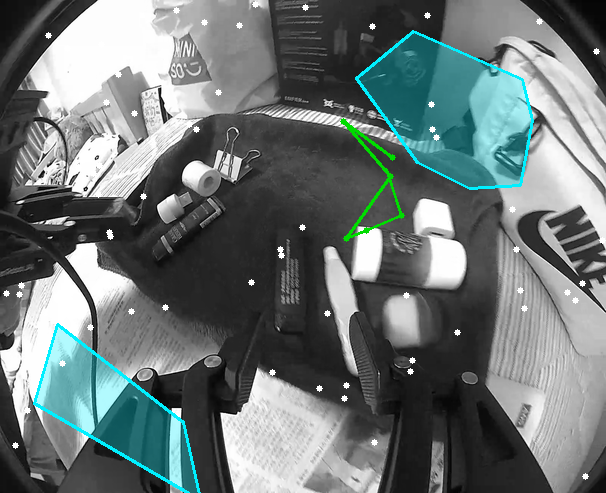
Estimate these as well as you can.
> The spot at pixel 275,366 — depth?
I'd say 11.0 cm.
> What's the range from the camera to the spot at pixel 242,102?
28.7 cm.
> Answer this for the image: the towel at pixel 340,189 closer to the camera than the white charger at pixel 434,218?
No.
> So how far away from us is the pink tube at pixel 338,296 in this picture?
The depth is 14.6 cm.
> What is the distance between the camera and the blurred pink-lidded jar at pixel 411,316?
12.9 cm, roughly.
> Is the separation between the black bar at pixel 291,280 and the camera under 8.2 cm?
No.
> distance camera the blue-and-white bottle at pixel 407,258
It's roughly 13.1 cm from the lens.
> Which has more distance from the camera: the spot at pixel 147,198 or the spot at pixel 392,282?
It's the spot at pixel 147,198.
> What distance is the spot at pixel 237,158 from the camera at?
Maybe 20.5 cm.
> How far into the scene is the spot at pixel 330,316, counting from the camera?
15.2 cm or so.
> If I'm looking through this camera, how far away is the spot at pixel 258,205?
20.1 cm from the camera.
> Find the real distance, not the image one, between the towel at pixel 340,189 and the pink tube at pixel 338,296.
Somewhere around 10.5 cm.
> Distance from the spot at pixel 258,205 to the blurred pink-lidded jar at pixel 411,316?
Roughly 15.2 cm.
